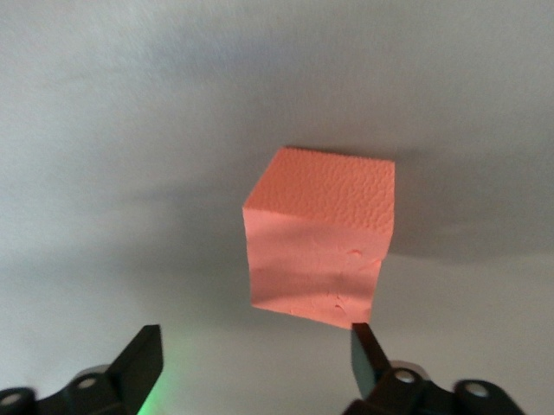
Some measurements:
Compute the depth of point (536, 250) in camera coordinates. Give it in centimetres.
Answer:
Around 17.0 cm.
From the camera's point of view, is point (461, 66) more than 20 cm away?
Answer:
No.
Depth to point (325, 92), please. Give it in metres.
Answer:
Roughly 0.156 m from the viewpoint.
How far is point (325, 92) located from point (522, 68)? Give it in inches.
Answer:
Around 3.1 in, point to point.
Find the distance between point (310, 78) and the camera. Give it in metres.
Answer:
Depth: 0.154 m.
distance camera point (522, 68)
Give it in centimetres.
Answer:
Maybe 12.9 cm.
